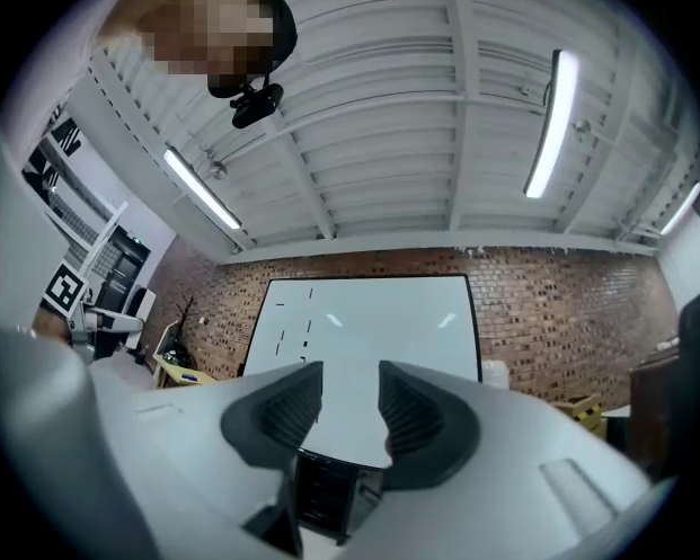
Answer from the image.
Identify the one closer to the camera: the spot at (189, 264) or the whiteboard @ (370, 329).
the whiteboard @ (370, 329)
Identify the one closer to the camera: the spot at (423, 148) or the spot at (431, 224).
the spot at (423, 148)
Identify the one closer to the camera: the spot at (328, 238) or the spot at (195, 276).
the spot at (328, 238)
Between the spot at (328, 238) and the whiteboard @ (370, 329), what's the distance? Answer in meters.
1.70m
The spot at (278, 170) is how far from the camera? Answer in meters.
1.58m
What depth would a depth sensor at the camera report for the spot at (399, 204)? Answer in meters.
1.83m
